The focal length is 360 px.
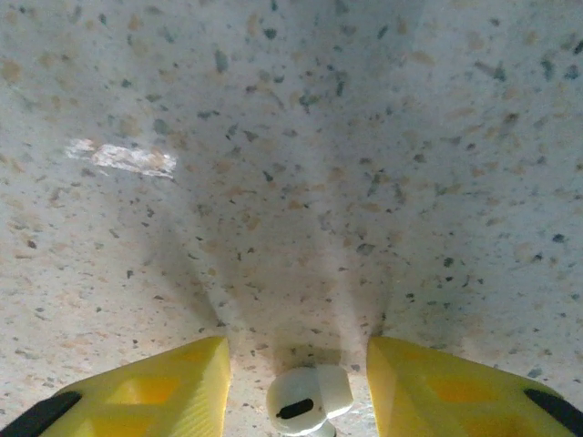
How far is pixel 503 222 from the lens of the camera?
6.8 cm

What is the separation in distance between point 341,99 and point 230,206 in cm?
2.9

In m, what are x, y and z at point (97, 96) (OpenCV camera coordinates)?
(-0.033, -0.021, 0.060)

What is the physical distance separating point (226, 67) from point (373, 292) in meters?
0.054

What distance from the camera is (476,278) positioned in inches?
2.98

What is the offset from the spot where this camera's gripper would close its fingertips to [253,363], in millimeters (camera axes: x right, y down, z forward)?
(-12, 4, 3)

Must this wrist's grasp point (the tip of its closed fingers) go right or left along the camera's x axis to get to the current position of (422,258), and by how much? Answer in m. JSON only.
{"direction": "right", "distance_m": 0.025}

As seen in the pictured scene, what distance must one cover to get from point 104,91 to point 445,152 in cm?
5.9

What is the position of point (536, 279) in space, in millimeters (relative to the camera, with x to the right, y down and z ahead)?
(52, 12, 75)

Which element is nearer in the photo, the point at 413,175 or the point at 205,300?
the point at 413,175

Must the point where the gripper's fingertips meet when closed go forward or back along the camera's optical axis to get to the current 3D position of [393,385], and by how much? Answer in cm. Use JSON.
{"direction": "back", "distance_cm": 2.1}

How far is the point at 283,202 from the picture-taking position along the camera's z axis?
0.225 ft

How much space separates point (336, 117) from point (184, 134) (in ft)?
0.087

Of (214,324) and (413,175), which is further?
(214,324)

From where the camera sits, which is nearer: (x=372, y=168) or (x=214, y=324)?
(x=372, y=168)

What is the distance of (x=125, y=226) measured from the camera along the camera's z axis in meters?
0.074

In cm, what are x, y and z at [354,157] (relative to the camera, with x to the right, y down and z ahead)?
(1.1, -1.1, 6.3)

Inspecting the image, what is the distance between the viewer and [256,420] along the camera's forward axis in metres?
0.112

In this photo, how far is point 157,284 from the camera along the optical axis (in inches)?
3.25

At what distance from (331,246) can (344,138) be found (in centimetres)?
2.3

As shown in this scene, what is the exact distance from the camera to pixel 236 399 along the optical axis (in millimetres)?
106

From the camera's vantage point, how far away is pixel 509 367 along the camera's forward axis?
0.297 feet

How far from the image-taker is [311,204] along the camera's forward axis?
68 millimetres

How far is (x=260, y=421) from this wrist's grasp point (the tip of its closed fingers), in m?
0.036

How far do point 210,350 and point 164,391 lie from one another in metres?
0.013
